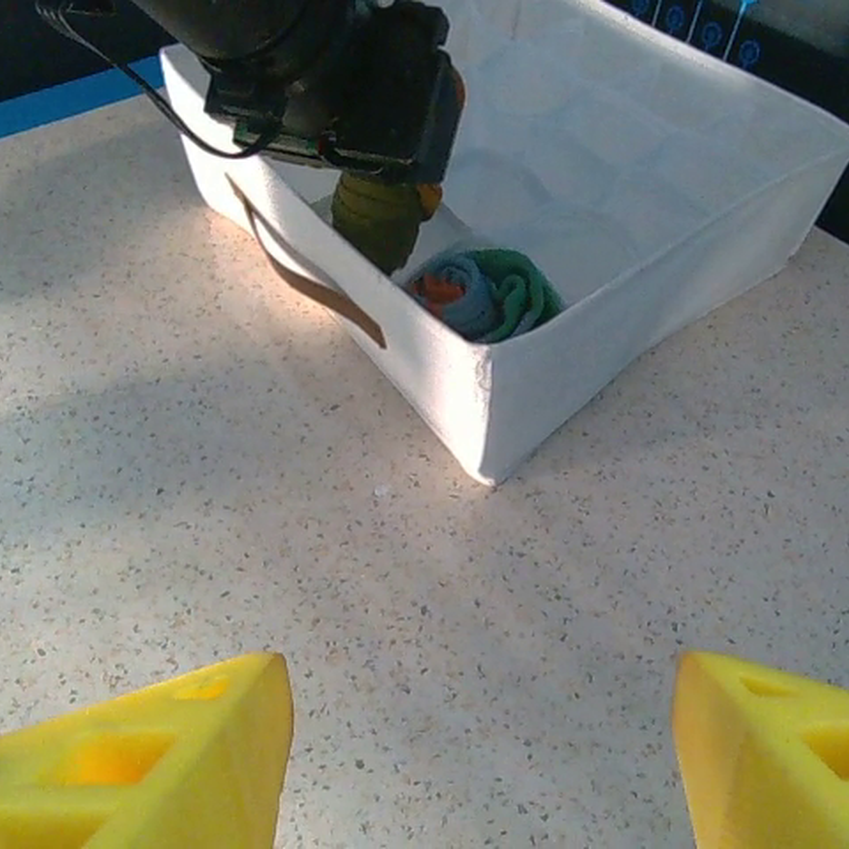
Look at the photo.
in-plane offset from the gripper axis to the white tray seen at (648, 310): 9cm to the right, 4cm down
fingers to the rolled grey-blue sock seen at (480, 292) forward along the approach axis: 26cm
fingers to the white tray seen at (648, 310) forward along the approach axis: 30cm
